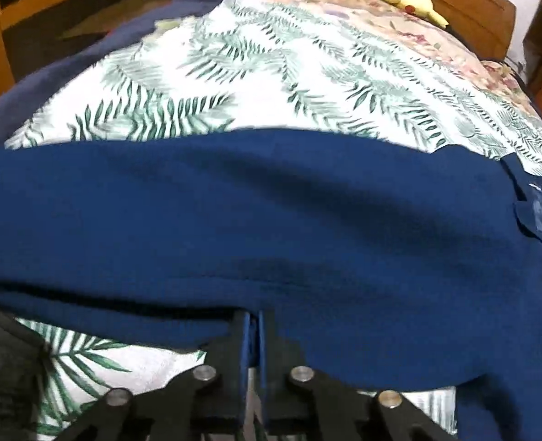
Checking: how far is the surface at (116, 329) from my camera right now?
3.9in.
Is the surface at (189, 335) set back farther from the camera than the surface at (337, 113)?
No.
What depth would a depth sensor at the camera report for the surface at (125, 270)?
4.3in.
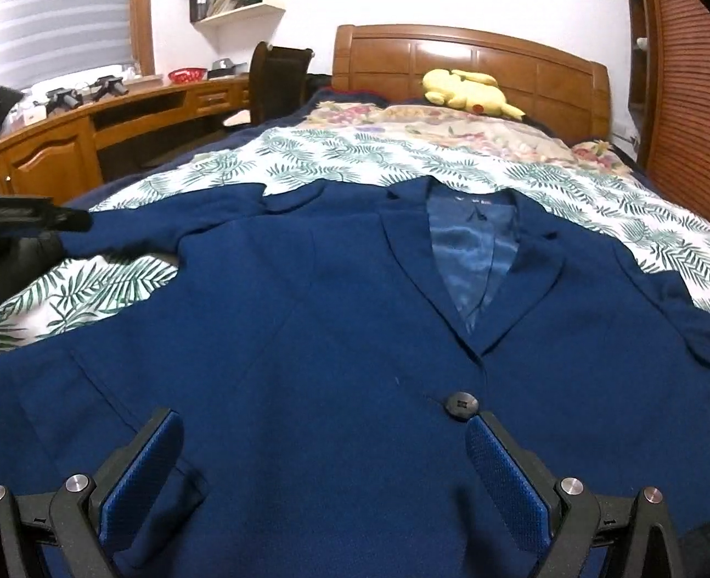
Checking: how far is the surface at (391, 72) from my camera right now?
58.0in.
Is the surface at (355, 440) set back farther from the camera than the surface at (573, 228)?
No.
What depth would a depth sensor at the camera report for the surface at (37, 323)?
8.4in.
